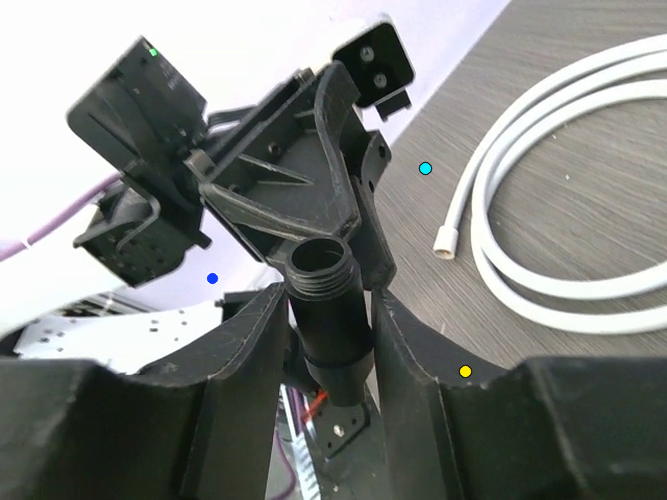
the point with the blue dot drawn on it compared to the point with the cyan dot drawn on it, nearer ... point with the cyan dot drawn on it
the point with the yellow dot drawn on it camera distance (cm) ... 7.2
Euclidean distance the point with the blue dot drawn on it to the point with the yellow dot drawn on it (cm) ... 72.0
